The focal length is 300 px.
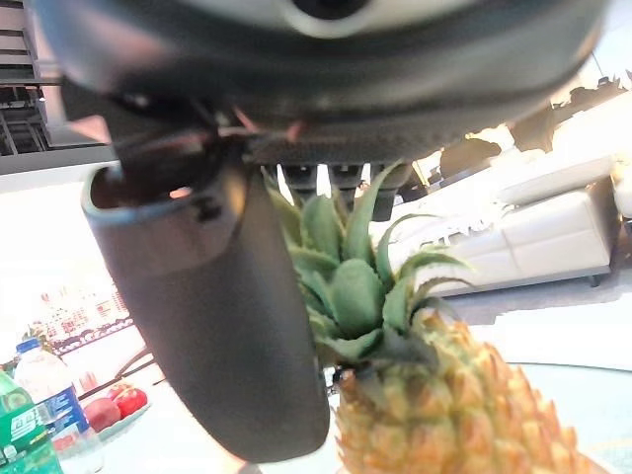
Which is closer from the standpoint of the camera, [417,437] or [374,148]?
[374,148]

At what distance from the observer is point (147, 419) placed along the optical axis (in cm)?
57.2

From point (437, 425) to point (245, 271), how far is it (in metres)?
0.076

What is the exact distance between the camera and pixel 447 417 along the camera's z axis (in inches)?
3.56

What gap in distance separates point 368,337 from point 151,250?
7.1cm

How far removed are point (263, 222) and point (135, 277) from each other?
1.18 inches

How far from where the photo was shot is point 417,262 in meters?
0.112

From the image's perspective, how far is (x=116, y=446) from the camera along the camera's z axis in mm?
506

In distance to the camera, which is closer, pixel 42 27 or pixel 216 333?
pixel 42 27

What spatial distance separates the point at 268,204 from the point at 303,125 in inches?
0.80

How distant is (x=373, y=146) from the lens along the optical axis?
65 mm

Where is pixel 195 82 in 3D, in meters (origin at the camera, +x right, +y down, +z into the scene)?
(-0.019, -0.027, 0.049)

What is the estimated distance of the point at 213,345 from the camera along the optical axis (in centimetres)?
7.3

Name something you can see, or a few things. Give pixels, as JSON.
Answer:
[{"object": "pineapple", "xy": [463, 405]}, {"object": "bottle", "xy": [45, 405]}]

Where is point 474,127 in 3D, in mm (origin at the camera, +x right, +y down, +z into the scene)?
(32, -23, 58)

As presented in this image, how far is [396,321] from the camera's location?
0.100 meters

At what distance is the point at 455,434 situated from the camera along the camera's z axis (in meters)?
0.089

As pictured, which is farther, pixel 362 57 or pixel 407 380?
pixel 407 380
